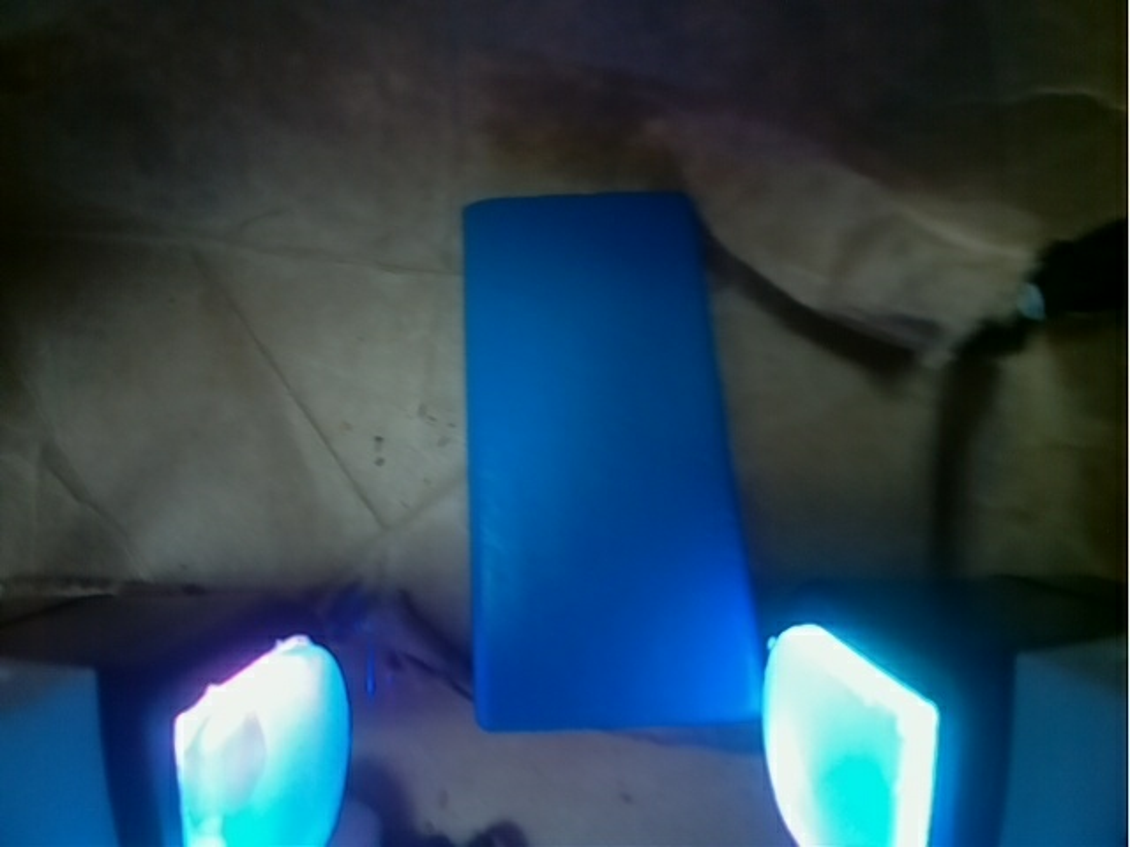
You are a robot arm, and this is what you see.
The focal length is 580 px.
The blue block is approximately 1.1 inches in width.
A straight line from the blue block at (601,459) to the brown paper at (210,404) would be 2.1 inches long.
